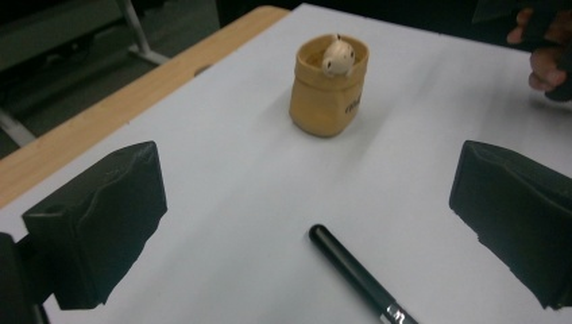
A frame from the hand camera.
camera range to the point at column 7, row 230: 258 mm
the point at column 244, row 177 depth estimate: 290 mm
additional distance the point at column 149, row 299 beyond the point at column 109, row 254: 155 mm
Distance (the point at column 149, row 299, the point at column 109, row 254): 187 mm
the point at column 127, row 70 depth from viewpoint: 1644 mm
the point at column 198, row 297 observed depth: 216 mm
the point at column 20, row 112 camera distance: 1411 mm
